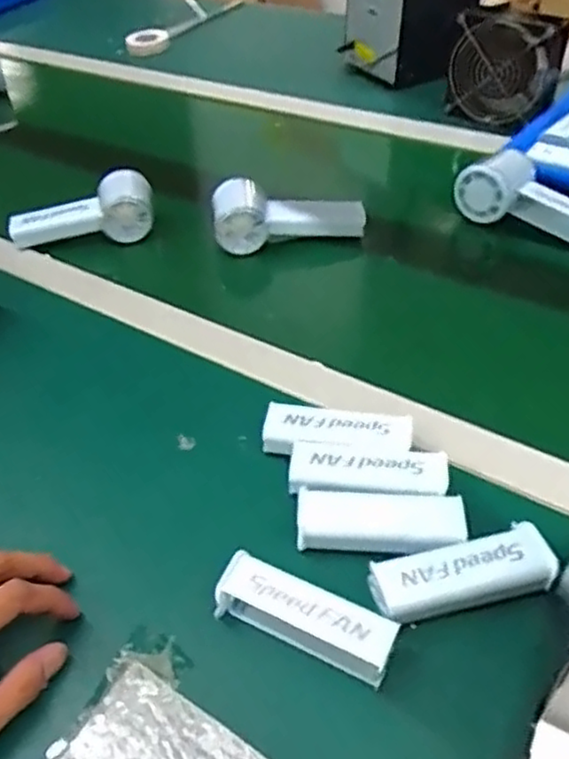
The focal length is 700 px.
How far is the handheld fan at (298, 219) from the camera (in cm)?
70.8
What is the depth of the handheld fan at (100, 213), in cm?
75.7
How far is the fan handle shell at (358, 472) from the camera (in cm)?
47.2
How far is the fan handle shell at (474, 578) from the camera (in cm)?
40.8
